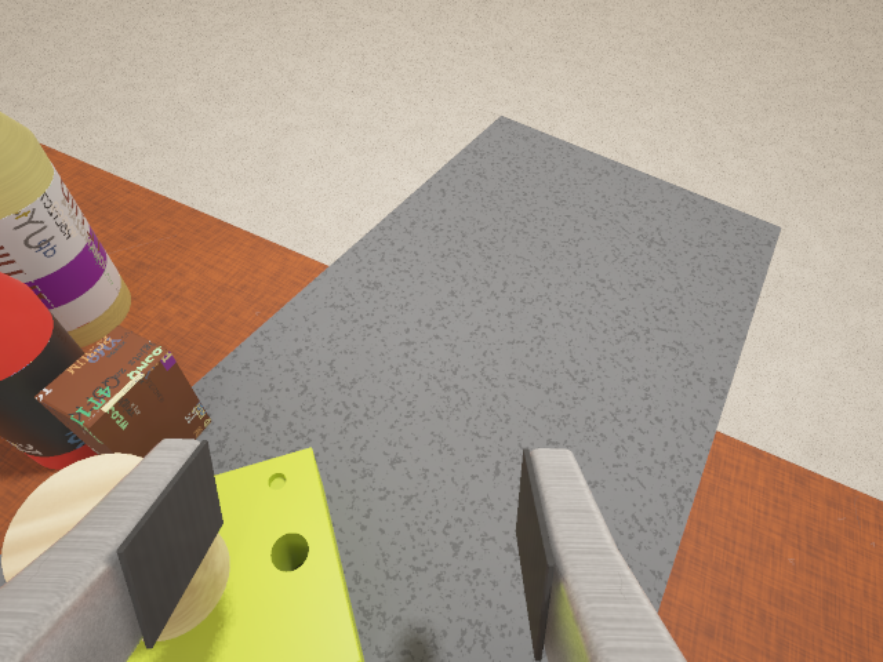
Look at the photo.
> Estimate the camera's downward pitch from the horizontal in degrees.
52
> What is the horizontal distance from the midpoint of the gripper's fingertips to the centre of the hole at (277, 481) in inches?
2
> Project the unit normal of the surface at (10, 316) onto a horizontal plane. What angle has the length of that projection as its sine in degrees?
69
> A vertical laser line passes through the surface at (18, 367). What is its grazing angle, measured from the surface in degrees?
1
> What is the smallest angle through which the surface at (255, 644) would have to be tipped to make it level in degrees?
0
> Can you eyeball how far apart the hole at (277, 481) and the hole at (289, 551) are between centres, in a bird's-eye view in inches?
1
